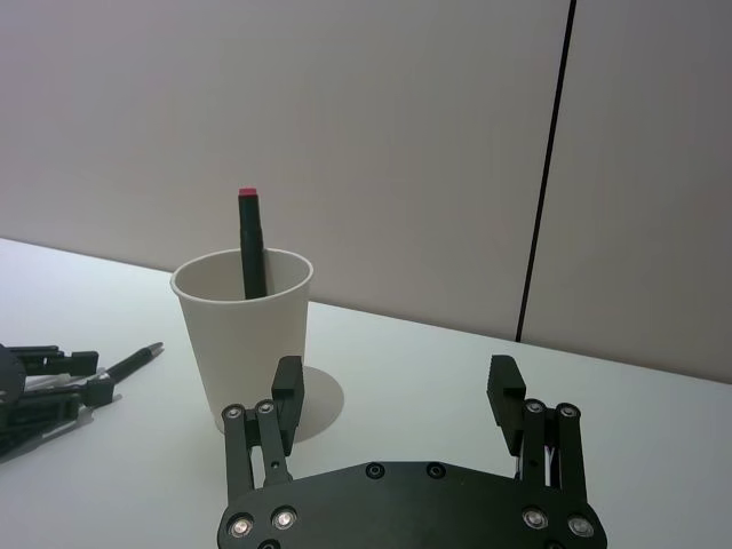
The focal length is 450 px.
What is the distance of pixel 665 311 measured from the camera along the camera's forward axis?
0.377 metres

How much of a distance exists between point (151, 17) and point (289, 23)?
0.157 metres

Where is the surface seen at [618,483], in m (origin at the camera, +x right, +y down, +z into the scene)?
(0.156, 0.131, 0.278)

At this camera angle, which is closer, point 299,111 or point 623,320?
point 623,320

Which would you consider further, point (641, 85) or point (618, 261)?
point (618, 261)

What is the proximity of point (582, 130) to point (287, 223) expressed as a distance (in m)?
0.292

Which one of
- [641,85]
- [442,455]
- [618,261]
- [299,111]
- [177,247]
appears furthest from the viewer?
[177,247]

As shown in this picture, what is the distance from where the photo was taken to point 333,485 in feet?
0.367

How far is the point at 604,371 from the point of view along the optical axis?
0.389 metres

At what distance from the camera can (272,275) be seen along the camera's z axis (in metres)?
0.324

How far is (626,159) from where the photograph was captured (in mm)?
345

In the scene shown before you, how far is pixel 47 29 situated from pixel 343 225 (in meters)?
0.400

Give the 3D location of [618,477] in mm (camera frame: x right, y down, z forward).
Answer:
(159, 129, 283)

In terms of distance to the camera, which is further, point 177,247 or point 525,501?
point 177,247

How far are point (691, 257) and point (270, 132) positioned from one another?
1.273 ft

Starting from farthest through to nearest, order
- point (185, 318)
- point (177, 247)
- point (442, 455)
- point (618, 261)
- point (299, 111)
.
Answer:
1. point (177, 247)
2. point (299, 111)
3. point (618, 261)
4. point (442, 455)
5. point (185, 318)

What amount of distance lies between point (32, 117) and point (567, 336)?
670mm

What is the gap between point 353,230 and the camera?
1.492 feet

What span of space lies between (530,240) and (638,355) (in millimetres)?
143

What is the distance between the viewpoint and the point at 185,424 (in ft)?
1.043

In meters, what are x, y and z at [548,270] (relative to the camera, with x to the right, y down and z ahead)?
(0.160, -0.004, 0.399)

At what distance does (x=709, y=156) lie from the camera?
324mm

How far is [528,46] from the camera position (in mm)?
339
